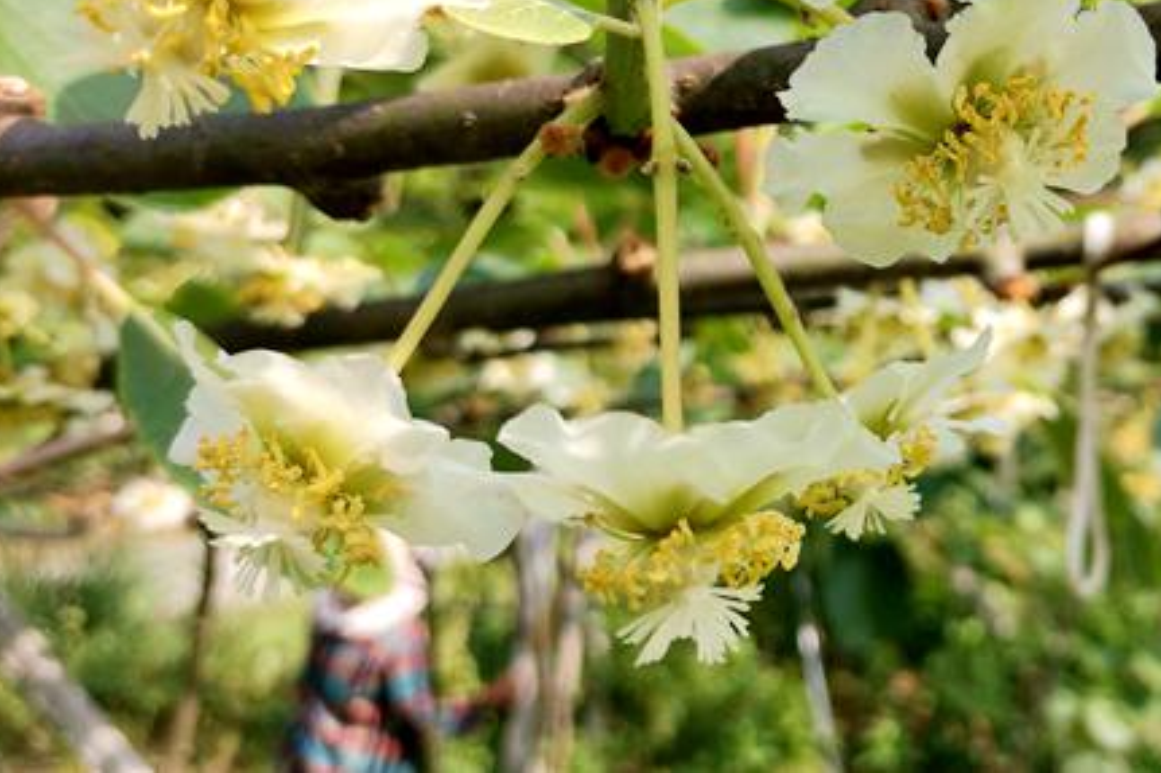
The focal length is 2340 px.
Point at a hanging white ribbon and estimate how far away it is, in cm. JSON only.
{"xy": [1089, 429], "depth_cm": 45.4}
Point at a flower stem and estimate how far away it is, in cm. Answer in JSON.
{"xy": [664, 211], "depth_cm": 26.9}
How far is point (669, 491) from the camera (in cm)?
26.5
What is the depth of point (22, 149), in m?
0.332
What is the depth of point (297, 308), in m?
0.475
